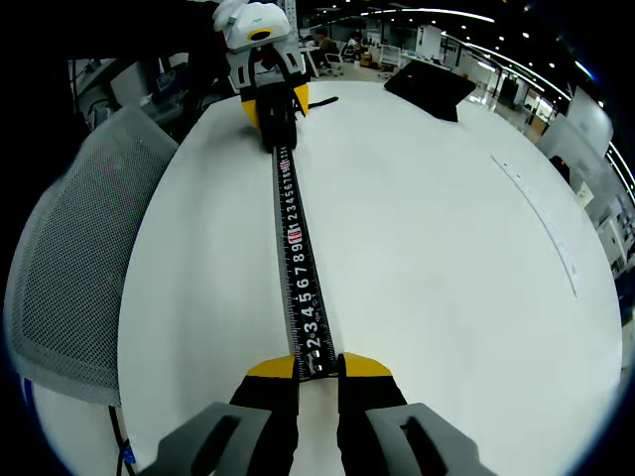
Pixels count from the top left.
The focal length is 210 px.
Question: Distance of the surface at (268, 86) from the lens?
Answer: 0.207 m

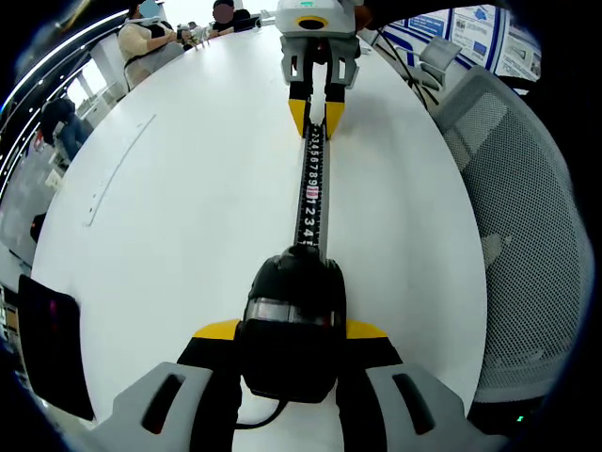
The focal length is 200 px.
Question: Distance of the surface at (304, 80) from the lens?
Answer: 0.180 m

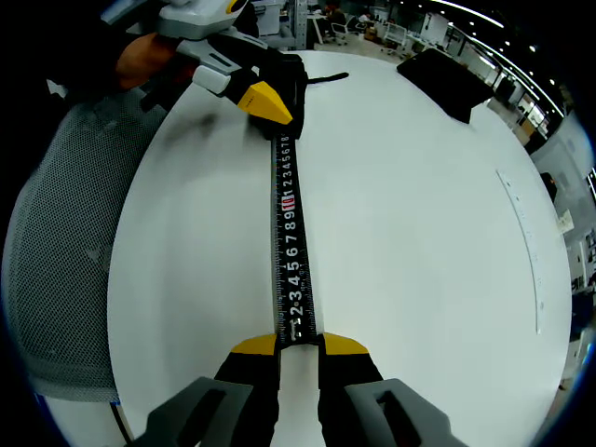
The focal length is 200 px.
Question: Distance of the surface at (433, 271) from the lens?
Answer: 0.144 m

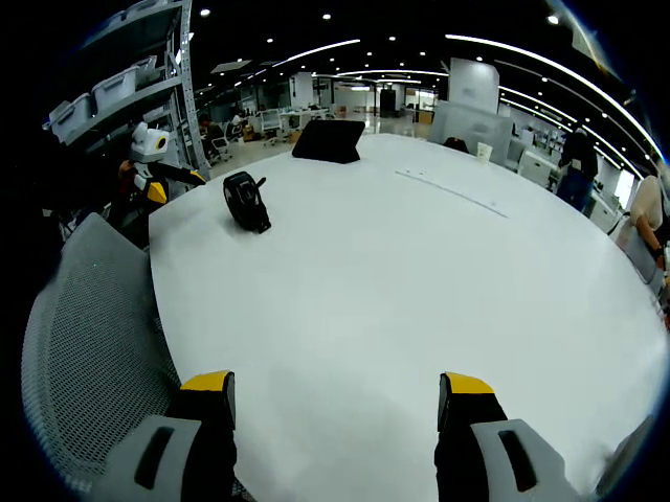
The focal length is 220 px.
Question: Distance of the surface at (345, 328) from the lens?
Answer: 0.203 m

